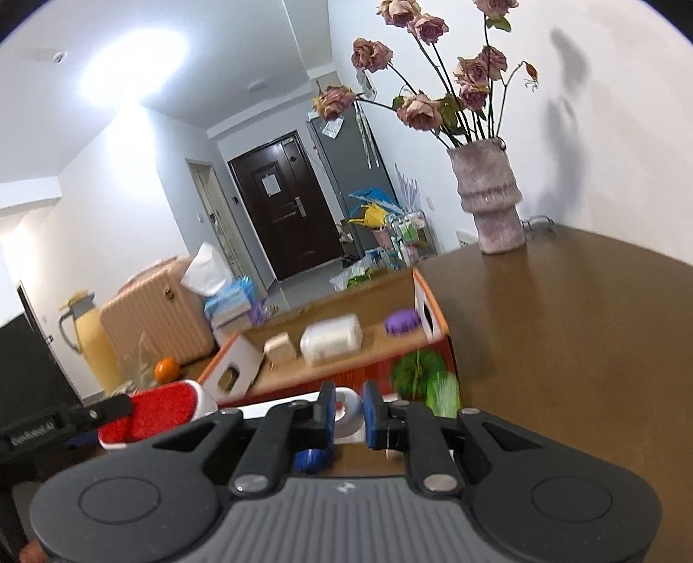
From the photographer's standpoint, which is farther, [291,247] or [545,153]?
[291,247]

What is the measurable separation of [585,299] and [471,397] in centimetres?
22.6

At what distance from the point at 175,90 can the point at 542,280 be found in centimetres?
355.7

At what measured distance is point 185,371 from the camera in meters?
0.675

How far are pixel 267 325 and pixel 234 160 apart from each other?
186.01 inches

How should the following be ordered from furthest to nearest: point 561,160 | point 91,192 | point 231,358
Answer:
point 91,192 > point 561,160 > point 231,358

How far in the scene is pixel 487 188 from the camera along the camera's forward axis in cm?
55.1

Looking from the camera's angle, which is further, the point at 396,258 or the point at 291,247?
the point at 291,247

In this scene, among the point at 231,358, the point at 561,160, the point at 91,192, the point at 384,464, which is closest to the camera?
the point at 384,464

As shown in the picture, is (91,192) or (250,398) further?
(91,192)

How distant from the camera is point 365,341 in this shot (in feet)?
1.590

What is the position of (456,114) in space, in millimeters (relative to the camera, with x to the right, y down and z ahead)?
(212, -388, 518)

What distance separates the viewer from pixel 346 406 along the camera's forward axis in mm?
127

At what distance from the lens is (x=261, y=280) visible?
4.459 meters

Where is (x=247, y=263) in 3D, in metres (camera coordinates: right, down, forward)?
(-1.365, -0.666, 4.185)

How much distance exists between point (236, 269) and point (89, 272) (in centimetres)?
185.6

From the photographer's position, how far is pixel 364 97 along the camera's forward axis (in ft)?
7.214

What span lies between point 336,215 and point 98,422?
4.736 meters

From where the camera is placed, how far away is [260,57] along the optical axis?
2470 mm

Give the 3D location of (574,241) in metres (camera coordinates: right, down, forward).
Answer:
(0.455, -0.142, 0.519)

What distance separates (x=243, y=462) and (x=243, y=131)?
203.60 inches

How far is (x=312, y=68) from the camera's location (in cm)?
297.3

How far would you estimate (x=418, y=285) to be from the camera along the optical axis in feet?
1.519
